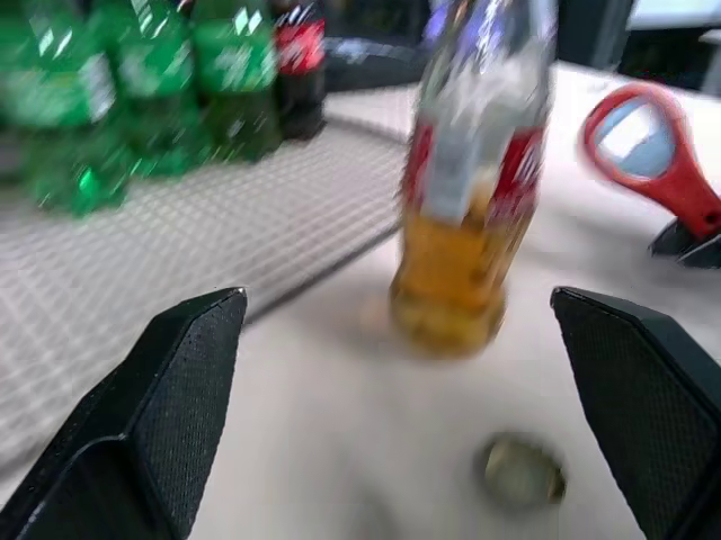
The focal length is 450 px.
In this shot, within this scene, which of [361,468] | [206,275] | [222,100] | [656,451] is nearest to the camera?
[656,451]

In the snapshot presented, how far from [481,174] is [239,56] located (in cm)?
24.2

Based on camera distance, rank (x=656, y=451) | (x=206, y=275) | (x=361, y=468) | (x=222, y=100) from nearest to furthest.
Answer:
(x=656, y=451) < (x=361, y=468) < (x=206, y=275) < (x=222, y=100)

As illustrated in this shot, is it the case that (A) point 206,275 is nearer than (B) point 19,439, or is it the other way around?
(B) point 19,439

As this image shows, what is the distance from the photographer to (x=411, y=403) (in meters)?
0.18

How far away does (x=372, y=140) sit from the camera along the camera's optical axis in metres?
0.43

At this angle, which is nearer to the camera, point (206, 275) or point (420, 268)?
point (420, 268)

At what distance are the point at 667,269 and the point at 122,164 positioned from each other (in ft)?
1.14

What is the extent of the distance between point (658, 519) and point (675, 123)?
238mm

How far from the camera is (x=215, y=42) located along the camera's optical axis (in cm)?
31.1

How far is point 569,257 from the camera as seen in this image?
0.875 ft

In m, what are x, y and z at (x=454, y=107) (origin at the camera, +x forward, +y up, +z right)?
(0.146, 0.055, 0.031)

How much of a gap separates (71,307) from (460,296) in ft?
0.62

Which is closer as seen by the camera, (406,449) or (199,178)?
(406,449)

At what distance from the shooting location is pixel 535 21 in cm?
14.1

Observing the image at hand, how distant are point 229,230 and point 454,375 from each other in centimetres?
17.0

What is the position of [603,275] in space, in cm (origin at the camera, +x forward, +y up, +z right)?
(25.2, -0.1, 13.8)

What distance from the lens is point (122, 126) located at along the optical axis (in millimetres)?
301

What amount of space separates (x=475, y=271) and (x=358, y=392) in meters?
0.07

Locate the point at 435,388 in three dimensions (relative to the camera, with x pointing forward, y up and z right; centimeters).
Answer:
(18.9, -4.9, 3.2)

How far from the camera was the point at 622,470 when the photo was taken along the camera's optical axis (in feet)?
0.25

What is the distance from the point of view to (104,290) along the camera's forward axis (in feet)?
0.76

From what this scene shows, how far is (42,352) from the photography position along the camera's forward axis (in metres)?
0.20
